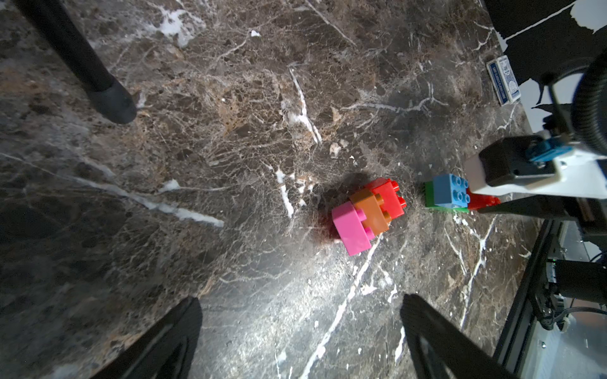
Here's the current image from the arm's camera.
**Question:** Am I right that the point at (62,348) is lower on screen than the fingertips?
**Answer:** Yes

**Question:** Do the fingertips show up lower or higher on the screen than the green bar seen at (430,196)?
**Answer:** Lower

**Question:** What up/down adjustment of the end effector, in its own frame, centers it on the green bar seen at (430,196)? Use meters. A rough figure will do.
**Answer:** 0.04 m down

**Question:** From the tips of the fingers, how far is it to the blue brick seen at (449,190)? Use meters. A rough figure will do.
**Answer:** About 0.22 m

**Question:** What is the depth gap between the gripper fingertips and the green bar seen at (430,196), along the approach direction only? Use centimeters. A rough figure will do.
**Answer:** About 16 cm

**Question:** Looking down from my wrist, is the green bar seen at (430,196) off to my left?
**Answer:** No

